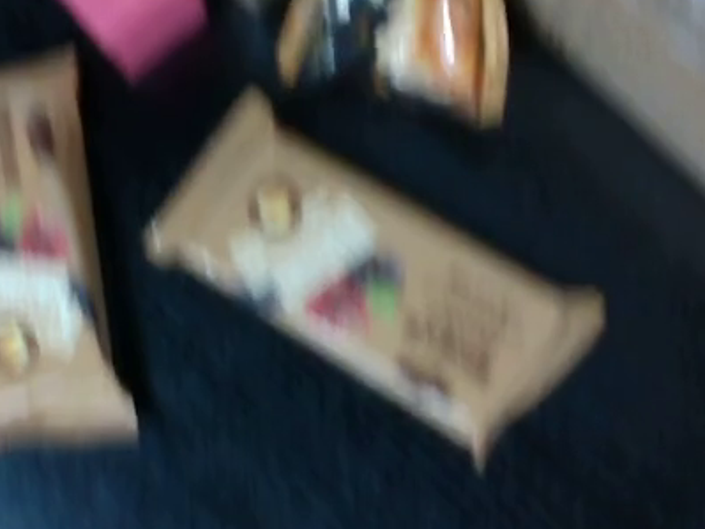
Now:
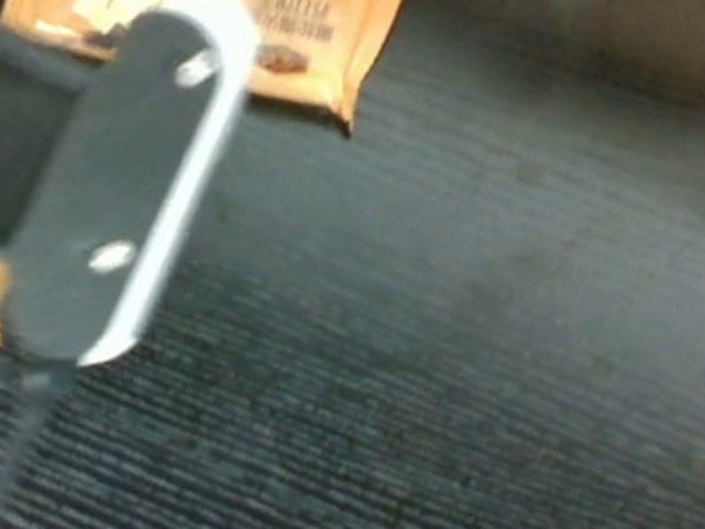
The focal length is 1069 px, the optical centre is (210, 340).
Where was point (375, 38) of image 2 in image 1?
[535, 386]
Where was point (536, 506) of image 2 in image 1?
out of view
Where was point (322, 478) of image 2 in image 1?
out of view
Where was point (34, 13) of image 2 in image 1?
[195, 216]
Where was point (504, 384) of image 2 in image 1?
out of view
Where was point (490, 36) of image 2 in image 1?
[662, 423]
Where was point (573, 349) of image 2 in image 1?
out of view
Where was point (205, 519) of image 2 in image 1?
out of view
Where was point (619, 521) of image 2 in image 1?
out of view
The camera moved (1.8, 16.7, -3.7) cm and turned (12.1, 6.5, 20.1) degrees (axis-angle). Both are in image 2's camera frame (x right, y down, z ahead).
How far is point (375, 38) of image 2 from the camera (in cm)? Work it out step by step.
Match in image 1: (535, 386)
Lens distortion: small
Corrected for the turn = (535, 386) rotated by (-12.1, -6.5, -20.1) degrees = (449, 514)
Shift in y = 514 - 38 = 476 px
Pixels from centre = 514 - 340 = 174 px
Depth = (focal length · move down - pixels from centre · move ahead) / shift = (1069 · 16.7 - 174 · (-3.7)) / 476 = (17852.3 - (-643.8)) / 476 = 18496.1 / 476 = 38.9 cm
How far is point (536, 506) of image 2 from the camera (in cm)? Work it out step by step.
Match in image 1: out of view, so can't triangulate
Estimated depth ≈ 35.6 cm
